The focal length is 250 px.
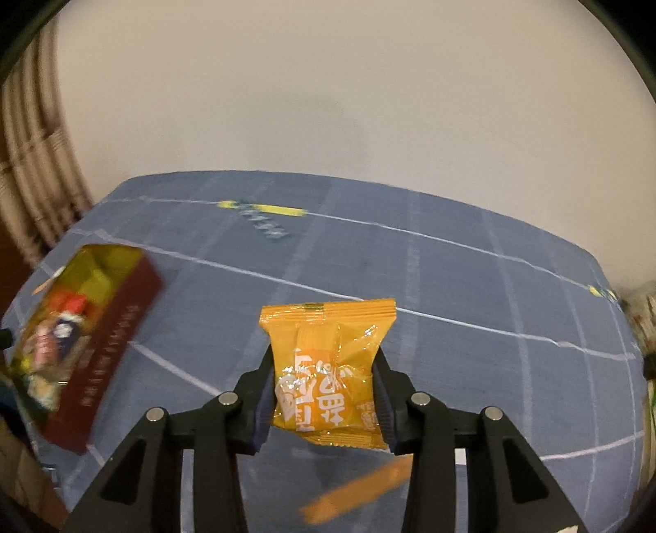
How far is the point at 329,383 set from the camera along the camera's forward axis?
93 millimetres

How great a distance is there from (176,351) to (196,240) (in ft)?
0.543

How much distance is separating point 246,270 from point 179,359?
116 mm

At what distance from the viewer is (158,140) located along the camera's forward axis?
1.438 feet

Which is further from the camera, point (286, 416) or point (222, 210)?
point (222, 210)

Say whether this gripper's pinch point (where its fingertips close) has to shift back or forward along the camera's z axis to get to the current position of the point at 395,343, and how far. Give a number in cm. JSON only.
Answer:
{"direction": "forward", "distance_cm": 7.0}

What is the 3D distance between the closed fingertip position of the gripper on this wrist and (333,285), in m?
0.121

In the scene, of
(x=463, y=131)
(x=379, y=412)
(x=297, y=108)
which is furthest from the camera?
(x=297, y=108)

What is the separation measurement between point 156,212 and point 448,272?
466 millimetres

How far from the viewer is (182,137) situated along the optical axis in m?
0.422

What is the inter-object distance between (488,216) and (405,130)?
0.619 feet

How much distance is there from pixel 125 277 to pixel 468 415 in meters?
0.280

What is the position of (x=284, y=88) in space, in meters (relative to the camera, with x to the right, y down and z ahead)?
(-0.062, -0.313, 0.314)

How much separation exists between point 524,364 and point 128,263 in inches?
17.58

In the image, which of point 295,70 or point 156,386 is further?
point 295,70

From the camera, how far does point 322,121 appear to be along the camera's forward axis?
34.1 cm

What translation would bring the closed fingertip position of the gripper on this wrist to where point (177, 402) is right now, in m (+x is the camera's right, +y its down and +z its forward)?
(-0.119, 0.060, 0.033)

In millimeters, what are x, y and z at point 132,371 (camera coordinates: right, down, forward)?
(-180, 83, 177)

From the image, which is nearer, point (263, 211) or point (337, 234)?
point (337, 234)

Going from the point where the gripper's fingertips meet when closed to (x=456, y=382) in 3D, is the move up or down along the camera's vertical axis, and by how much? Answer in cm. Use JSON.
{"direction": "down", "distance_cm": 4.3}

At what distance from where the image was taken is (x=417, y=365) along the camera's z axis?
184 mm

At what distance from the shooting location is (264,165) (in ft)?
1.411

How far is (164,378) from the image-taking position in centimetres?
17.5

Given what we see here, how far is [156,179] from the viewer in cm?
48.6

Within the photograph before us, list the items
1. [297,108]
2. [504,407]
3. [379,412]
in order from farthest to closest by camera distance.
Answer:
[297,108] > [504,407] > [379,412]

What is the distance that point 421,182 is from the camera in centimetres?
36.2

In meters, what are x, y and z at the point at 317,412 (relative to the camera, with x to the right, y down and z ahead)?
(-0.002, 0.049, 0.088)
